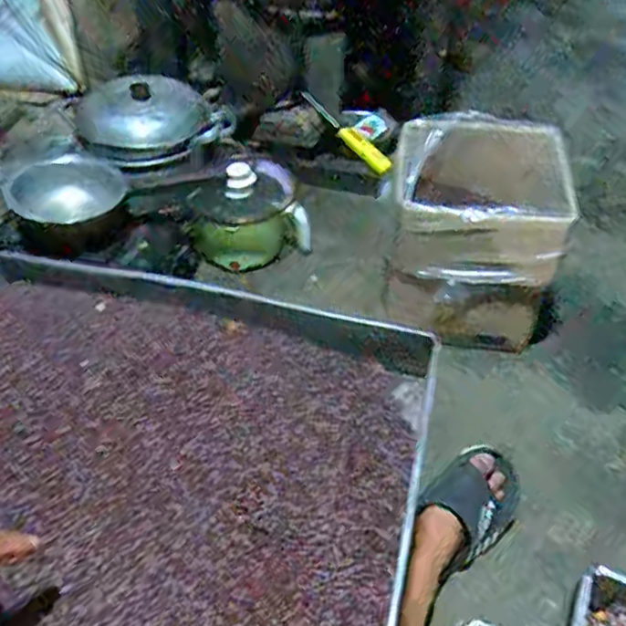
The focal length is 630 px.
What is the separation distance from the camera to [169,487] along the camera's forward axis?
49.1 cm

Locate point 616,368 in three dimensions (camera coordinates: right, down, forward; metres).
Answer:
(0.540, 0.098, 1.129)

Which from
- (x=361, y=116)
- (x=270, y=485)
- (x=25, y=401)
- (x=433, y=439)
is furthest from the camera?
(x=361, y=116)

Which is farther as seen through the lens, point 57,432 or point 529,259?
point 529,259

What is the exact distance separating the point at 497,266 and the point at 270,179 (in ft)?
1.71

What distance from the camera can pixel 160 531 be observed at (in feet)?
1.54

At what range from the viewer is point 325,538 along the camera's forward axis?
0.46 m

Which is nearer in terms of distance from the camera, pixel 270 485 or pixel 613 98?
pixel 270 485

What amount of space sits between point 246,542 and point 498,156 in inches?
36.71

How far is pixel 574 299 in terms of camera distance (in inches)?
46.31

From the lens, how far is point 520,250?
3.172ft

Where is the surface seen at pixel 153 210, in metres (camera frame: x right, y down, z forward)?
(-0.307, -0.198, 1.224)

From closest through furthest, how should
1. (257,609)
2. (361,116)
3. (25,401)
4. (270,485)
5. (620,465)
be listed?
(257,609) → (270,485) → (25,401) → (620,465) → (361,116)

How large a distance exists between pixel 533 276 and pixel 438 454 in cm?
38.9

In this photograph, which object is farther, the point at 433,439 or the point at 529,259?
the point at 433,439

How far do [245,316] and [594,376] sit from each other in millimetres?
776

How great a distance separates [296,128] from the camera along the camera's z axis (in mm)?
1506

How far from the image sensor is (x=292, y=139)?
152.1cm

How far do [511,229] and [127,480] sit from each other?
69.2 cm

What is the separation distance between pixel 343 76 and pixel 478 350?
763mm

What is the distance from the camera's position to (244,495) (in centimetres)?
48.7

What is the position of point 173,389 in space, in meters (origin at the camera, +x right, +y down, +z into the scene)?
(-0.121, 0.066, 0.552)

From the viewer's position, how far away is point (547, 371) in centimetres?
114.3
